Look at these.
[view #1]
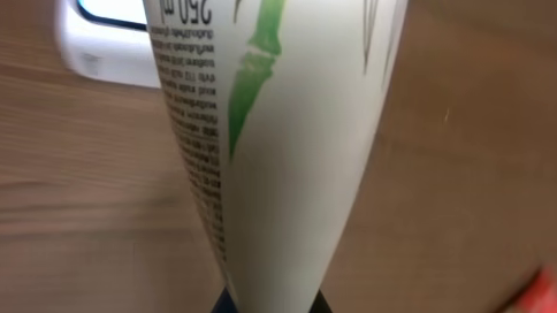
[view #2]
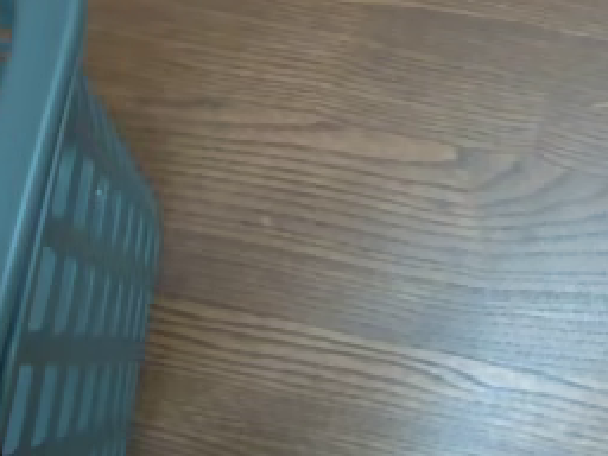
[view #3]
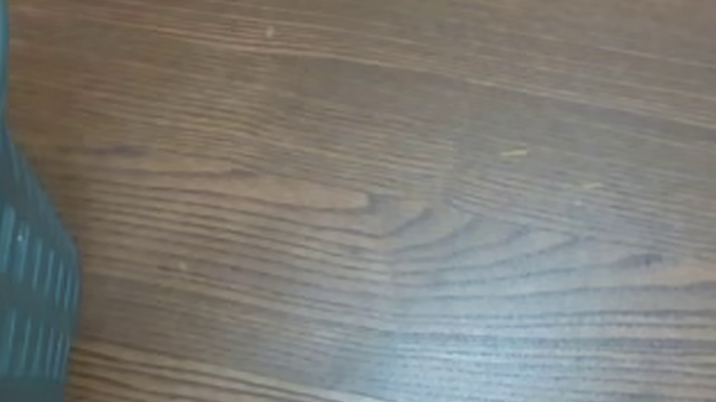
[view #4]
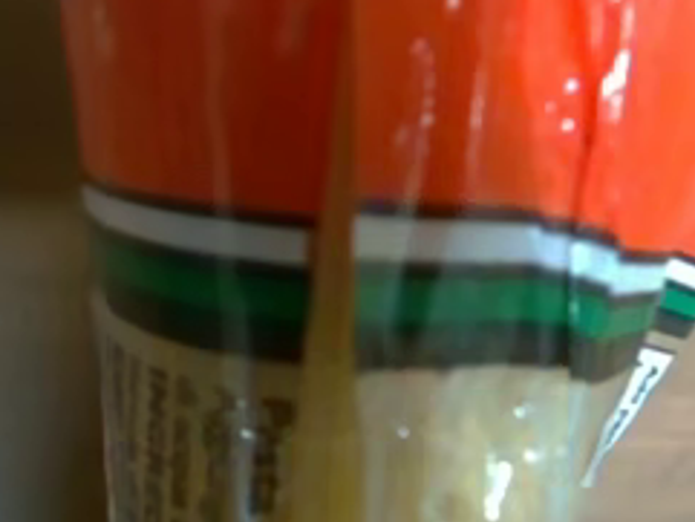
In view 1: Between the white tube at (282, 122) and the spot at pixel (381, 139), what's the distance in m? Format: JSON {"result_m": 0.348}
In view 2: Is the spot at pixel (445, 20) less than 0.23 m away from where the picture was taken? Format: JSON {"result": false}
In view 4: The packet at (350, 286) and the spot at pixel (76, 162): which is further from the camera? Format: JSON {"result": "spot at pixel (76, 162)"}
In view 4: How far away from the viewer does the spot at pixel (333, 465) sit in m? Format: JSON {"result_m": 0.057}
